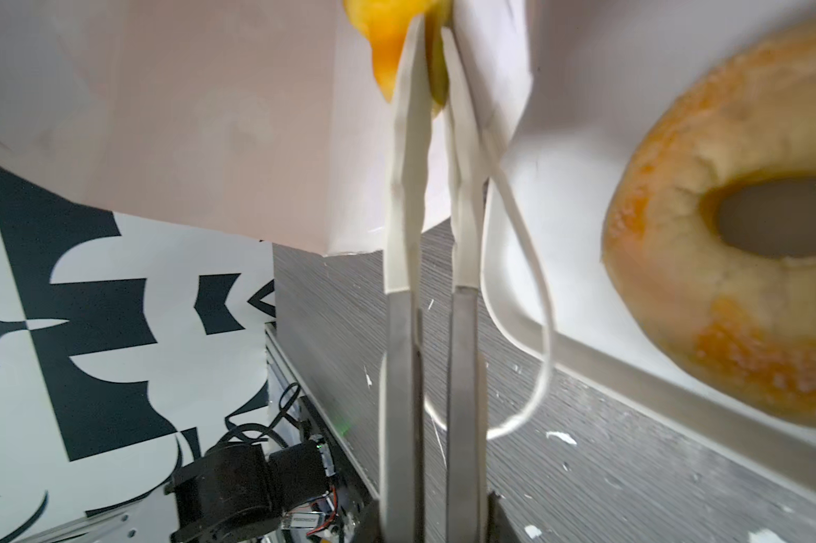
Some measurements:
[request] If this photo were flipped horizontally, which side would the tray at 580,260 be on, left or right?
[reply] left
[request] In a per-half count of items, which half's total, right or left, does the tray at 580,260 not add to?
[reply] left
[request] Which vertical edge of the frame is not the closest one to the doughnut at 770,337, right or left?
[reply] left
